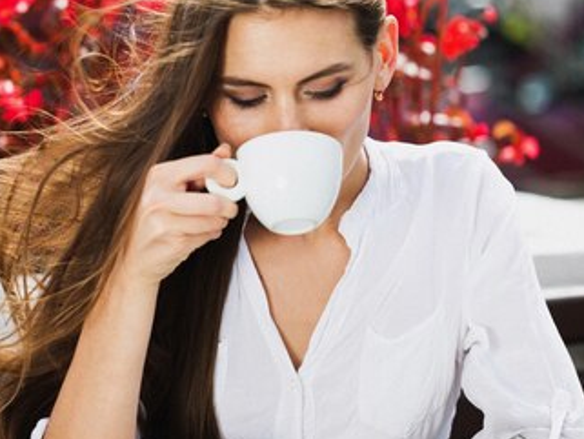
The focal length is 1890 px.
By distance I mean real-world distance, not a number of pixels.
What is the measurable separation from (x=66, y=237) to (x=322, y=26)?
407 millimetres

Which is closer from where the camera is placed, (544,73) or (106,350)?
(106,350)

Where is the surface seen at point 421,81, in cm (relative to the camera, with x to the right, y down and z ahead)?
(25, -27, 367)

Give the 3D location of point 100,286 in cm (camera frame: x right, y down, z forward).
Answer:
(-22, 8, 213)

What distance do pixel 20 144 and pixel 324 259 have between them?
134 centimetres

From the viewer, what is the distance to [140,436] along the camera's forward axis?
229 centimetres

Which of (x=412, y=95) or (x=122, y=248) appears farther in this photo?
(x=412, y=95)

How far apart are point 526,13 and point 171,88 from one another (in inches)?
287

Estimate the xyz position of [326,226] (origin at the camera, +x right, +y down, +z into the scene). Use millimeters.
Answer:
(42, 9, 2277)

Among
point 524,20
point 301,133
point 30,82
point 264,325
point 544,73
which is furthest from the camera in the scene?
point 544,73

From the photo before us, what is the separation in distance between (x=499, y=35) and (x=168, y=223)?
11.9 metres

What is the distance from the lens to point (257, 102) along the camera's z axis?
2048 millimetres

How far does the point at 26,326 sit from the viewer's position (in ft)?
7.34

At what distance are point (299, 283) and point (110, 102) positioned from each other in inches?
13.3

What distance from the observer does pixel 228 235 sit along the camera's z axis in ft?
7.40

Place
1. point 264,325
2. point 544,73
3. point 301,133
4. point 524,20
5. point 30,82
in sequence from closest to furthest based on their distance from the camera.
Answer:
point 301,133
point 264,325
point 30,82
point 524,20
point 544,73

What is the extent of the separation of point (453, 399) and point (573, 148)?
27.6 ft

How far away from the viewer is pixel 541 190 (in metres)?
9.86

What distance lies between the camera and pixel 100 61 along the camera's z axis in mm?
3049

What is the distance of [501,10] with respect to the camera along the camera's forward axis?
374 inches

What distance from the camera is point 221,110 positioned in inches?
81.6

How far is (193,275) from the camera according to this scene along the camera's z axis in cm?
226
